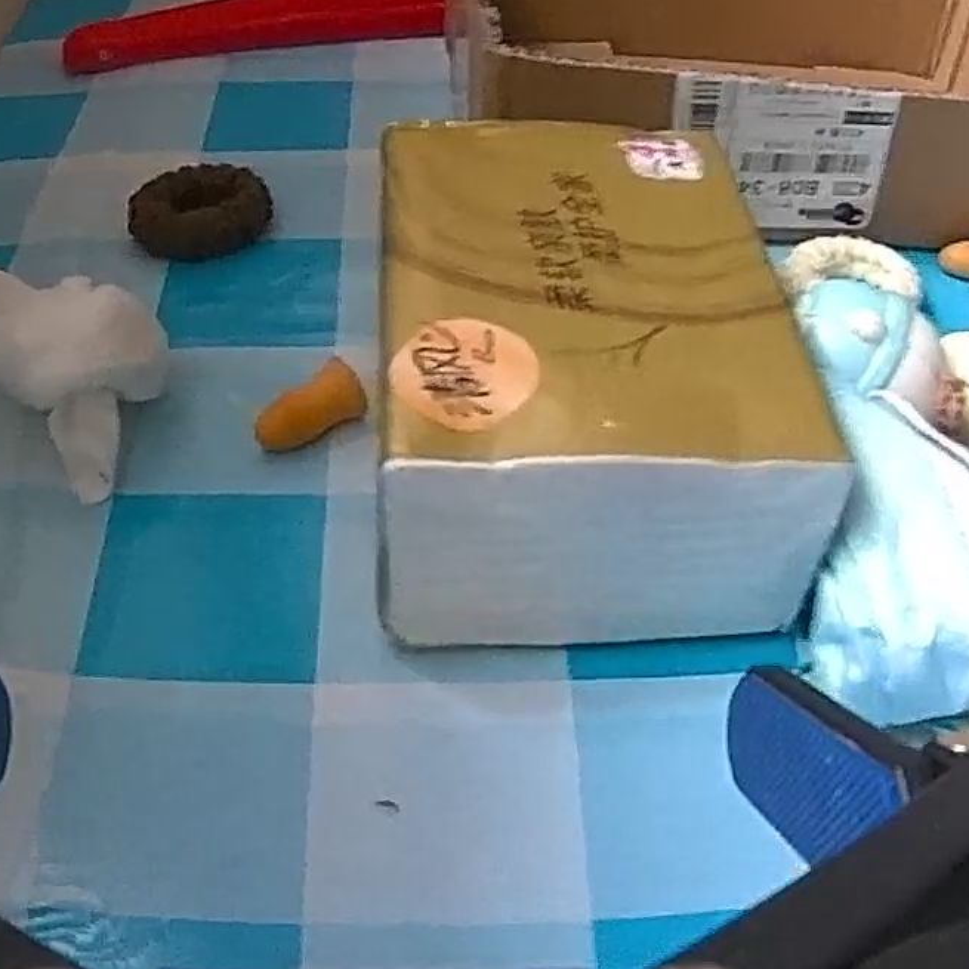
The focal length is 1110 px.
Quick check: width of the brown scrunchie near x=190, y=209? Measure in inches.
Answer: 1.9 in
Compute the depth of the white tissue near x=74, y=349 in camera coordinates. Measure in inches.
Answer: 10.7 in
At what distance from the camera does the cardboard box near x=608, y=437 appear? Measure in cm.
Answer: 20.7 cm
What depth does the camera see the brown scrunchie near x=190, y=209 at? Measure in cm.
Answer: 36.6 cm
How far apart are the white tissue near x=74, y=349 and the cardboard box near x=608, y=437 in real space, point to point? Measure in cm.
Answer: 13.8 cm
